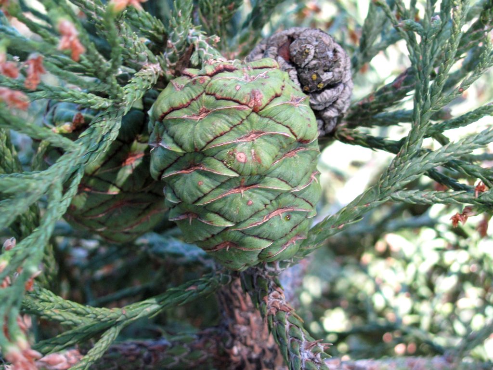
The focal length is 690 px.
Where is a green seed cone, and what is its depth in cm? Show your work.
Position in the image: (237, 161)
Endpoints: (213, 63), (262, 260)
Apparent size = sqrt((262 - 213)^2 + (260 - 63)^2) = 203 px
True size ≈ 5.7 cm
Depth = focal length * true size / apparent size = 690 * 5.7 / 203 = 19.4 cm
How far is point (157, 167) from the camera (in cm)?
20.0
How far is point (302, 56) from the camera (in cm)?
21.8
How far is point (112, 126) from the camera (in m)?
0.20
